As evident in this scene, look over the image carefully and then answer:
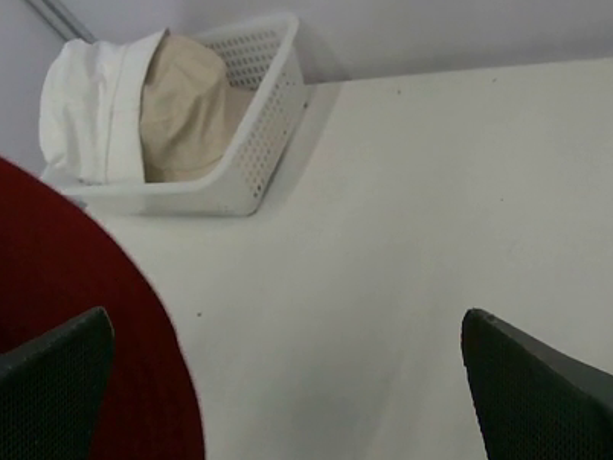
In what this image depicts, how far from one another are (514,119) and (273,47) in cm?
31.5

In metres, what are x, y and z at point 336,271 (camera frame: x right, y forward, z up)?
(0.029, 0.588, -0.042)

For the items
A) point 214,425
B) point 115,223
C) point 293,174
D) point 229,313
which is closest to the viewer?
point 214,425

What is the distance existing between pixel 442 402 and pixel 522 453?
1.201ft

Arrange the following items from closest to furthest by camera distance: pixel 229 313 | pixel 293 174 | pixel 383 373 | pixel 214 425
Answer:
pixel 383 373, pixel 214 425, pixel 229 313, pixel 293 174

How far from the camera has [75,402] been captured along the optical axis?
0.12m

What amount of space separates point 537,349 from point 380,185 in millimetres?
519

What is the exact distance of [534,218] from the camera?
51.3 cm

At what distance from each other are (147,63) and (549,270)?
19.22 inches

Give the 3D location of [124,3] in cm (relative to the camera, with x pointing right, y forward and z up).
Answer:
(-25.3, 82.6, 31.3)

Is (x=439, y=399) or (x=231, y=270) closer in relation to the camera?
(x=439, y=399)

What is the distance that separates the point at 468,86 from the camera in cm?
64.7

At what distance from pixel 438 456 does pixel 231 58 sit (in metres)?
0.57

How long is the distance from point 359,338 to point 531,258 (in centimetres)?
16.1

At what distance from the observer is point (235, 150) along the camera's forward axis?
2.007 ft

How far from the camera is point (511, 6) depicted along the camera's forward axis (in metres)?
0.59

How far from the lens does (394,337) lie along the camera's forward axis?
0.51m

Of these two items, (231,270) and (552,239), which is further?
(231,270)

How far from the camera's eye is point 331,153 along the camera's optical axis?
695 millimetres

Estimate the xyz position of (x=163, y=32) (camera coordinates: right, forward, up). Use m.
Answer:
(-0.176, 0.738, 0.243)

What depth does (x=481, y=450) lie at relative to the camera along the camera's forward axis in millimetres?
424

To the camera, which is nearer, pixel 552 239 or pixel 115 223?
pixel 552 239

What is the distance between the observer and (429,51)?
2.231 feet
